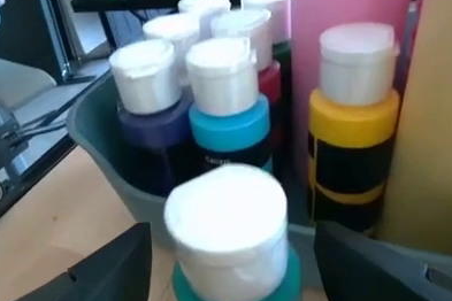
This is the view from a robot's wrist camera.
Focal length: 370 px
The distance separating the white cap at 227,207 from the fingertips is 24 millimetres.
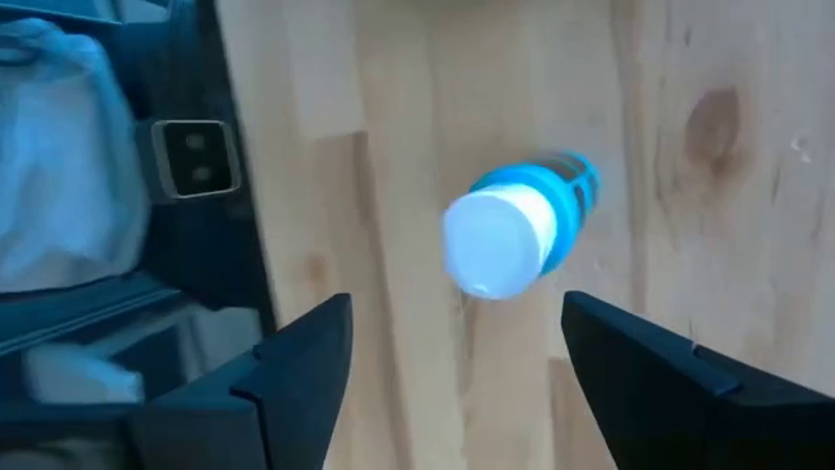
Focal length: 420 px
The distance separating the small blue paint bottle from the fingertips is 27 millimetres.
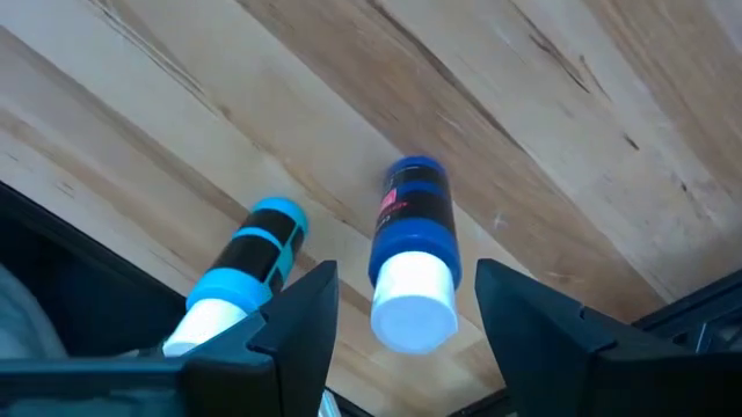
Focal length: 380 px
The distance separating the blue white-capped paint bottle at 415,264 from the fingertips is 9 millimetres.
